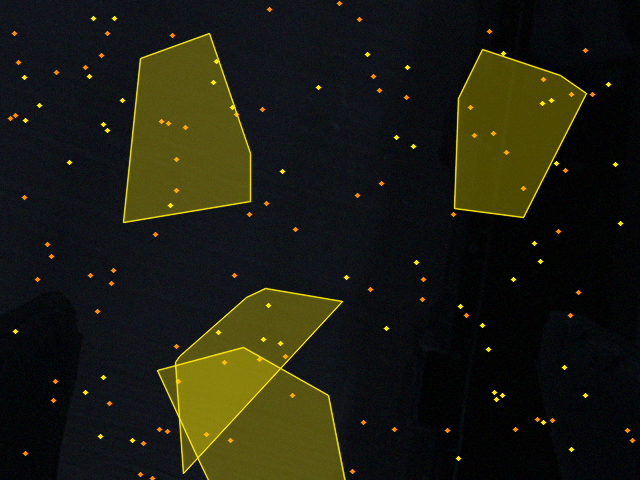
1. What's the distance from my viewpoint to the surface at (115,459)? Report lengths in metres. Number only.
0.37
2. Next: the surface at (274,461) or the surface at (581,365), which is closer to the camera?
surface at (581,365)
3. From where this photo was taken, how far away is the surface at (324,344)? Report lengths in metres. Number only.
0.40
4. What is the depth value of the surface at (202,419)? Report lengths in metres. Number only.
0.38
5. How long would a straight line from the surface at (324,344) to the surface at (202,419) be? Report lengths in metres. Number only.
0.07
